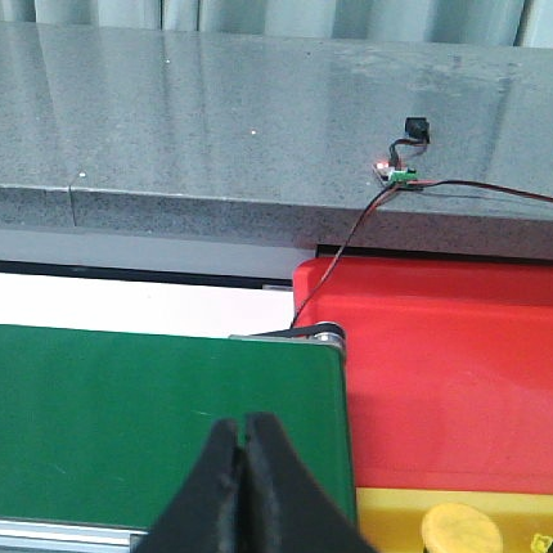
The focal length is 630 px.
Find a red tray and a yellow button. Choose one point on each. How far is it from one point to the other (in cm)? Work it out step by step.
Red tray: at (500, 376), depth ≈ 50.6 cm
Yellow button: at (463, 540), depth ≈ 29.7 cm
Gap across the image ≈ 11.5 cm
Depth gap = 50.6 − 29.7 = 20.9 cm
Total distance = √(gap across the image² + depth gap²) = √(11.5² + 20.9²) = 23.9 cm
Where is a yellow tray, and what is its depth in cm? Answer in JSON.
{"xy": [391, 513], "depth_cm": 36.8}
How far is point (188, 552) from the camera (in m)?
0.072
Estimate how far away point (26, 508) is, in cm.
31.5
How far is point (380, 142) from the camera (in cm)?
66.5
